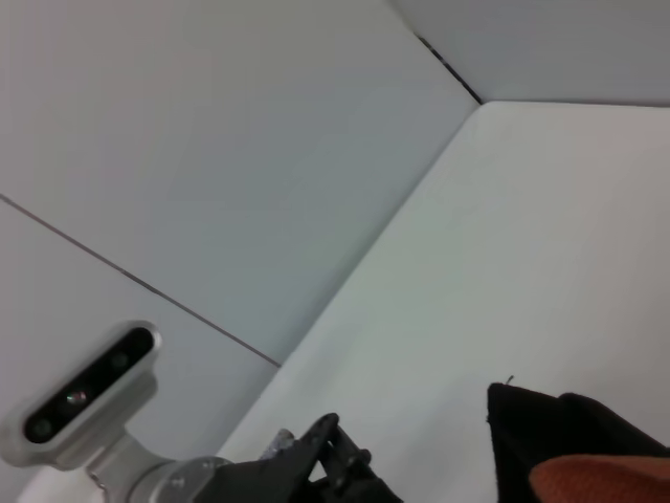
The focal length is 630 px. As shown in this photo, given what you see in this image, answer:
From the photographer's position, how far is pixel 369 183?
0.748 meters

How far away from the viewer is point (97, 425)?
0.873ft

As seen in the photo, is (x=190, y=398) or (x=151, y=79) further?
(x=190, y=398)

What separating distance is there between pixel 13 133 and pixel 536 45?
488 mm

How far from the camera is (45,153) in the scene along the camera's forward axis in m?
0.606

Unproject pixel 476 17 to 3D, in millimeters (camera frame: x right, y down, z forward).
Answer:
(128, -225, 610)

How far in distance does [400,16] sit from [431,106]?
108mm

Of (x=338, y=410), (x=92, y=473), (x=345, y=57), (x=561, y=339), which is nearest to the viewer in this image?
(x=92, y=473)

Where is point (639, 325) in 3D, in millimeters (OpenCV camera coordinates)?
(196, 48, 423)

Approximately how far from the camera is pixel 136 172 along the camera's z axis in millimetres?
642

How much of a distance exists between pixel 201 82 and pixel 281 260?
0.213m

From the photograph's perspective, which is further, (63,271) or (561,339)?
(63,271)

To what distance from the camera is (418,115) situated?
29.43 inches

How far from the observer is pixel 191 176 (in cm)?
66.4

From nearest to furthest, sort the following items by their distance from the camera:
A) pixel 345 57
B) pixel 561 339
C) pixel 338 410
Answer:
1. pixel 561 339
2. pixel 338 410
3. pixel 345 57

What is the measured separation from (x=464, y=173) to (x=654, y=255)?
279 mm

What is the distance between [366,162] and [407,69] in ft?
0.376

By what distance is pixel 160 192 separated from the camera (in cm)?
65.6

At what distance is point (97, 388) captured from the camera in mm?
258

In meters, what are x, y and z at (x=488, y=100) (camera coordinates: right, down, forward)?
(0.172, -0.181, 0.751)

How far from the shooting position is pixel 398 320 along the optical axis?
2.062ft

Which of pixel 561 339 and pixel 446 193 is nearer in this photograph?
pixel 561 339
